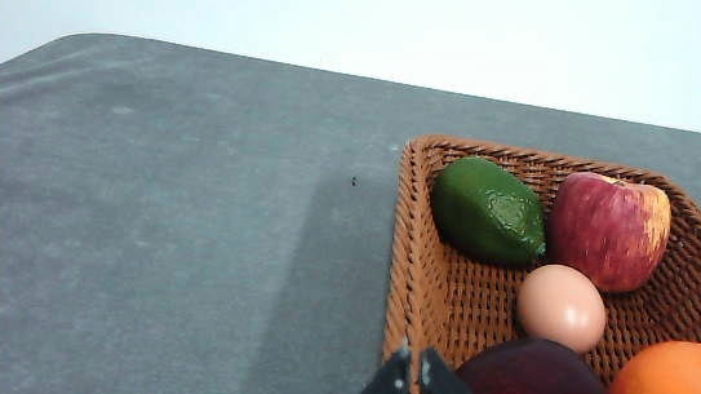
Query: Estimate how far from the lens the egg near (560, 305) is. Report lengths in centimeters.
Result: Roughly 29.4 cm from the viewpoint.
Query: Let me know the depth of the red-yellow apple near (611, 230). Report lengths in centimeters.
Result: That's 33.7 cm.
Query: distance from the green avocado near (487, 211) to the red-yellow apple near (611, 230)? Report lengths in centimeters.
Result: Somewhere around 7.3 cm.
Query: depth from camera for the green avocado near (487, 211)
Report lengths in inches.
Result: I'd say 14.1 in.
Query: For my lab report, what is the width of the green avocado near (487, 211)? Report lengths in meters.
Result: About 0.059 m across.
